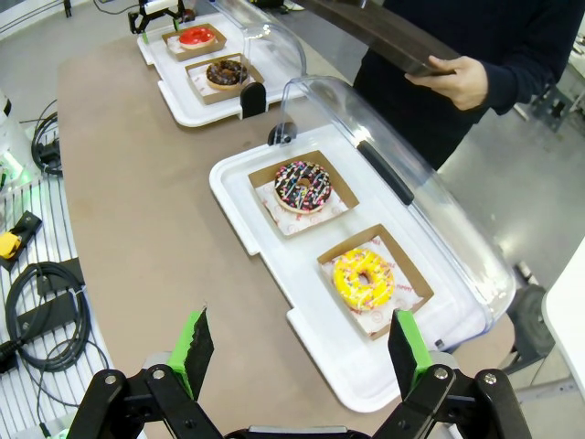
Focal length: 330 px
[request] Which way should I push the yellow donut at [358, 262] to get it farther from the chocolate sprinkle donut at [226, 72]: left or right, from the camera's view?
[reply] right
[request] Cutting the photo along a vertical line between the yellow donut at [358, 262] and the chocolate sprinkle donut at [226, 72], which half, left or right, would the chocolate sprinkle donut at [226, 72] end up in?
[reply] left
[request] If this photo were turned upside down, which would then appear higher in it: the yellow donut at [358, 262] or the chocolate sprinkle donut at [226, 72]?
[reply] the yellow donut
